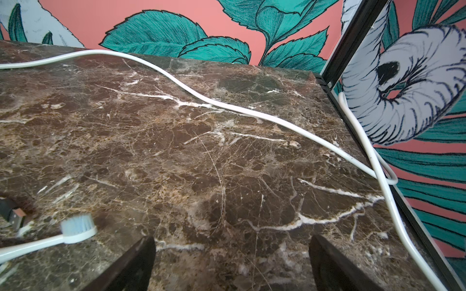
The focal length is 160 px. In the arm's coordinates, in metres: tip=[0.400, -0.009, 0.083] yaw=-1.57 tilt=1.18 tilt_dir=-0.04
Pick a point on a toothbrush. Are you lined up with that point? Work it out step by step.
Toothbrush: pixel (78, 227)
Going straight down, the gripper lands at: (223, 263)
Gap right in the picture ≈ -0.129 m
Gap up in the picture ≈ 0.020 m
Picture right, in the arm's axes = (cos(yaw), sin(yaw)) = (cos(-1.57), sin(-1.57)) = (0.001, -1.000)
Picture up, in the arm's axes = (-sin(yaw), cos(yaw)) = (1.000, 0.001)
Move = gap right × picture right + gap up × picture up = -0.129 × (0.001, -1.000) + 0.020 × (1.000, 0.001) = (0.020, 0.129) m
Target = tip + move = (0.400, -0.009) + (0.020, 0.129) = (0.420, 0.120) m
Length of the move = √(0.020² + 0.129²) = 0.131 m
Lined up (within 0.02 m)? 0.131 ≥ 0.02, so no
